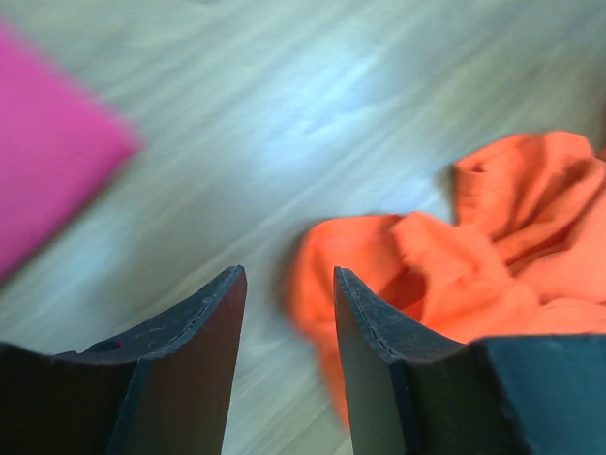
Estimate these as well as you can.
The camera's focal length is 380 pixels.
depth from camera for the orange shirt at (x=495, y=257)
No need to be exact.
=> Depth: 23 cm.
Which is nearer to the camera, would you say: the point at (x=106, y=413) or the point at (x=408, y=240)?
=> The point at (x=106, y=413) sits closer.
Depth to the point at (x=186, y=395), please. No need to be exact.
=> 8 cm.
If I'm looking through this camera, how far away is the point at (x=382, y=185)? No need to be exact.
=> Depth: 25 cm.
